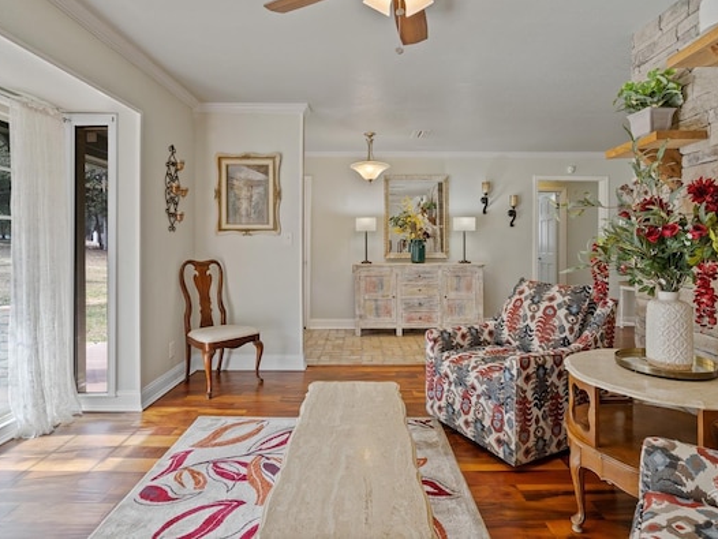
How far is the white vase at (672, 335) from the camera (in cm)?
161.3
